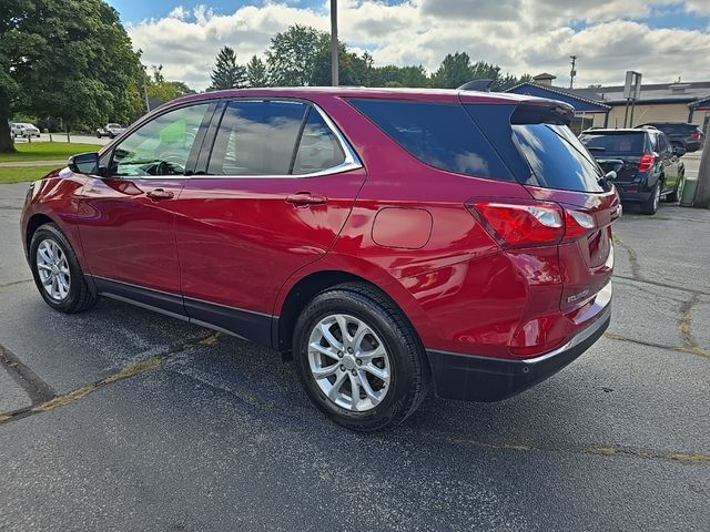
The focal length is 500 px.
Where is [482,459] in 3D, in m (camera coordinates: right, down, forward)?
(0.64, 0.98, 2.53)

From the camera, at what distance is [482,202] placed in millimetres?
2236

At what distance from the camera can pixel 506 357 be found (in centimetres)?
228

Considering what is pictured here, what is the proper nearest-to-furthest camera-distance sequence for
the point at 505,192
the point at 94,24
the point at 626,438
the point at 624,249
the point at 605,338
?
the point at 505,192
the point at 626,438
the point at 605,338
the point at 624,249
the point at 94,24

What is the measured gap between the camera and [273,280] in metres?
2.87

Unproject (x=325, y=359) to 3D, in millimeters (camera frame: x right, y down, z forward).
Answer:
(-167, 534, 2855)

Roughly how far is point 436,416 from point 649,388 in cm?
148

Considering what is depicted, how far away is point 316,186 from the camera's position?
2656 millimetres

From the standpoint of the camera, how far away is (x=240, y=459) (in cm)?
249

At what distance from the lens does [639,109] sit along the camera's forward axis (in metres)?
47.3

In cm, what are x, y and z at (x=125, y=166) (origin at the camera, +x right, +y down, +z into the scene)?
(-171, -74, 374)

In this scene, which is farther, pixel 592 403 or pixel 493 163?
pixel 592 403

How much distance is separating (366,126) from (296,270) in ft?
2.81

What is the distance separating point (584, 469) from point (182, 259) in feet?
8.64

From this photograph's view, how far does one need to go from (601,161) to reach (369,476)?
9.18 meters

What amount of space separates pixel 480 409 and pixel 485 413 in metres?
0.05

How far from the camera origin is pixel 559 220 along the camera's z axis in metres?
2.24

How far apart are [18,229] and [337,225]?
737 centimetres

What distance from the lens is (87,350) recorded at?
3646mm

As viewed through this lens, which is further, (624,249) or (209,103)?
(624,249)

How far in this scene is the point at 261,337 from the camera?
3035mm

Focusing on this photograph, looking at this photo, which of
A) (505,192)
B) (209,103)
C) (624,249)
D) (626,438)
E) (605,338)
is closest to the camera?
(505,192)
